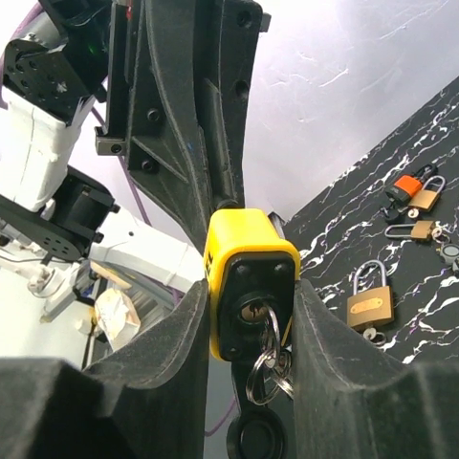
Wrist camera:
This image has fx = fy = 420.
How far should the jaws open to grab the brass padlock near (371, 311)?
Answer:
57 mm
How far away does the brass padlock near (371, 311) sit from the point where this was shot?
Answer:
553 mm
